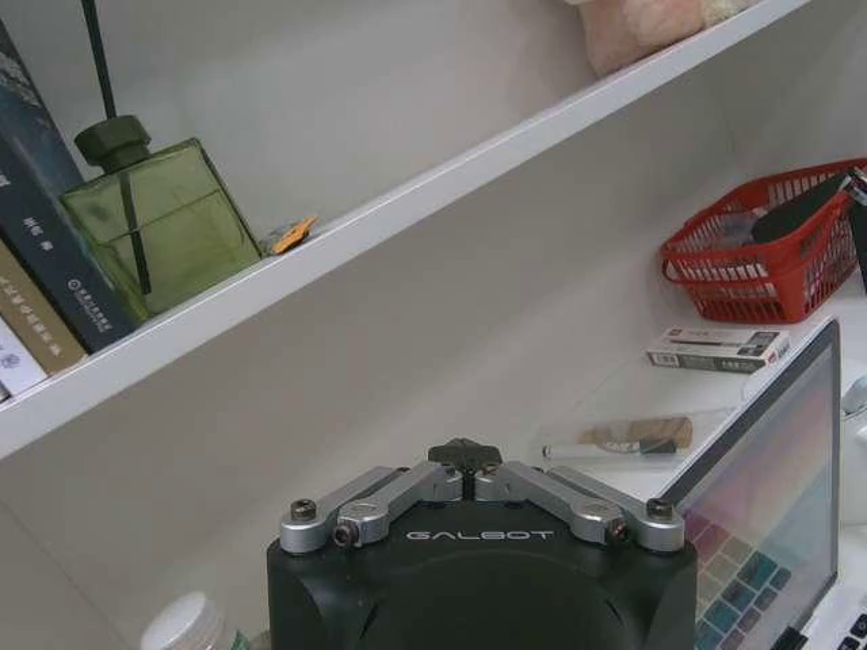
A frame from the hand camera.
[request] how long the green cap near 113,145 in real life
[reply] 4.0 cm
[request] Which one is less deep in the scene, the small bottle near 191,623 or the green cap near 113,145?
[reply] The small bottle
[request] Nearer to camera: the red basket near 778,280, or the green bottle near 164,229?
[reply] The green bottle
